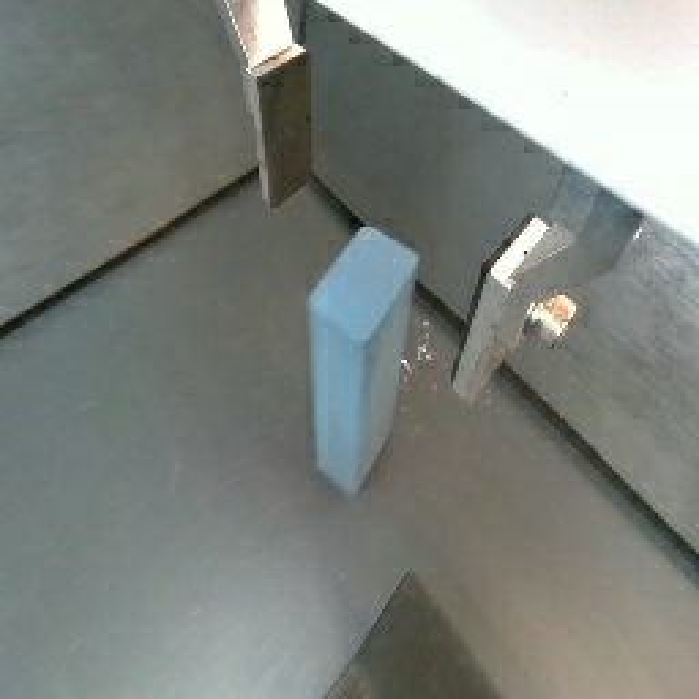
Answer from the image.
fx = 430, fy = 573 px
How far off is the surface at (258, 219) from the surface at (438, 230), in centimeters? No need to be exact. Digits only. 14
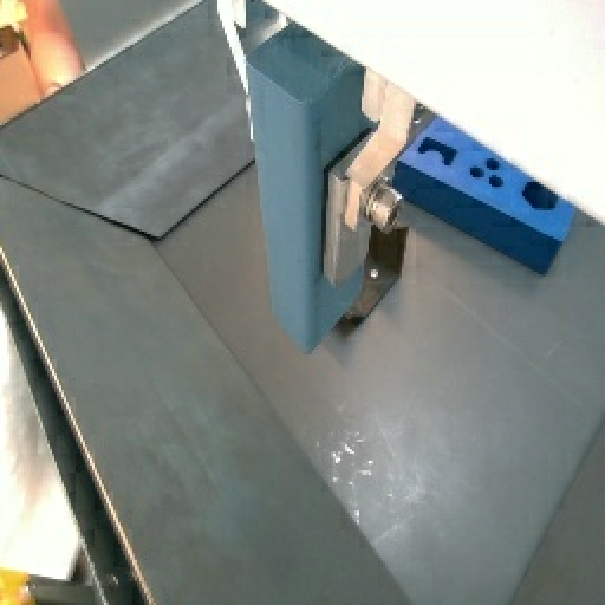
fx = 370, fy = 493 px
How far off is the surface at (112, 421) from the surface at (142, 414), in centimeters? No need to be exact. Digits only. 3
